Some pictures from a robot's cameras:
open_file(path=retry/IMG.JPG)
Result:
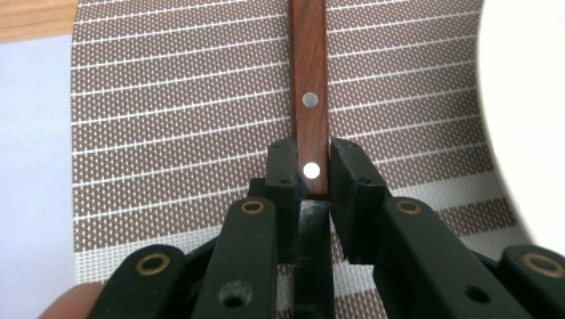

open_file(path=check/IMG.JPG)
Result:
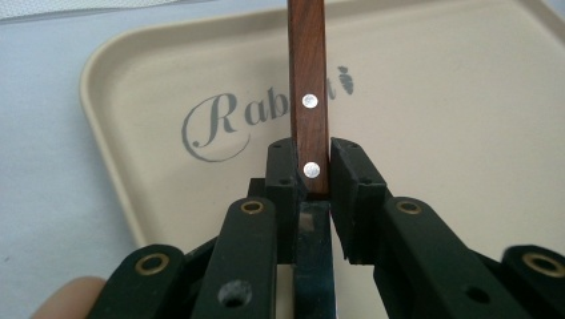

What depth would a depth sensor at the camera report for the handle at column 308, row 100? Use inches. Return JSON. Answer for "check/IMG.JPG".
{"value_in": 4}
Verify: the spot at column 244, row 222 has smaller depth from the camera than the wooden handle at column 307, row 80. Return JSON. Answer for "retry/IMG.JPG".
{"value": true}
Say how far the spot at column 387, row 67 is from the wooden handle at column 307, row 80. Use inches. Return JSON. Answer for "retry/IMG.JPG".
{"value_in": 2}
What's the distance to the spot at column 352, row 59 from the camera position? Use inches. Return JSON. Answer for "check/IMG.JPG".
{"value_in": 7}
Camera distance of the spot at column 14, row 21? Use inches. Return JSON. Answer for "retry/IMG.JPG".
{"value_in": 6}
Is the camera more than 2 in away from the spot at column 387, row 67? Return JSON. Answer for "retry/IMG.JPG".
{"value": true}
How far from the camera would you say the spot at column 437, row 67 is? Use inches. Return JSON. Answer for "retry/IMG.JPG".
{"value_in": 5}
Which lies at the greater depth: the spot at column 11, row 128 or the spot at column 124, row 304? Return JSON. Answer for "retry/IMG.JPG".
{"value": "spot at column 11, row 128"}
